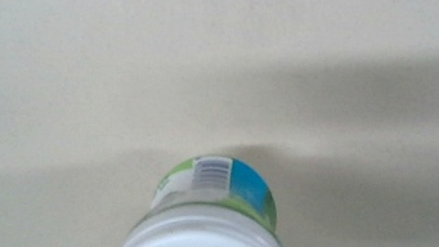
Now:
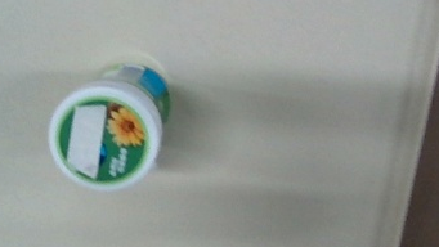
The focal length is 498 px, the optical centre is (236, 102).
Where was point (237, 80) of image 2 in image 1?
[357, 123]
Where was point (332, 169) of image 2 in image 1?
out of view
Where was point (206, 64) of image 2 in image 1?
[312, 109]
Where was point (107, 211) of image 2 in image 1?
out of view
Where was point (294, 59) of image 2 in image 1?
[431, 84]
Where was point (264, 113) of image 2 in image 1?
[399, 162]
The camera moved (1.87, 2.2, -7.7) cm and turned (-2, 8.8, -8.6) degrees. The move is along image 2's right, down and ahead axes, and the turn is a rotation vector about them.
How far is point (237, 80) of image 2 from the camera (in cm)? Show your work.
Match in image 1: (357, 123)
Lens distortion: small
Corrected for the turn = (357, 123) rotated by (2, -8.8, 8.6) degrees = (275, 117)
Parallax in x = 275 − 237 = 38 px
Pixels from centre = 275 − 236 = 39 px
Depth = (focal length × move right − pixels from centre × move ahead) ÷ parallax = (498 × 1.87 − 39 × (-7.7)) ÷ 38 = (931.26 − (-300.3)) ÷ 38 = 1231.56 ÷ 38 = 32.4 cm
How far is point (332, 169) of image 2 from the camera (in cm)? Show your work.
Match in image 1: out of view, so can't triangulate
Depth ≈ 34.0 cm
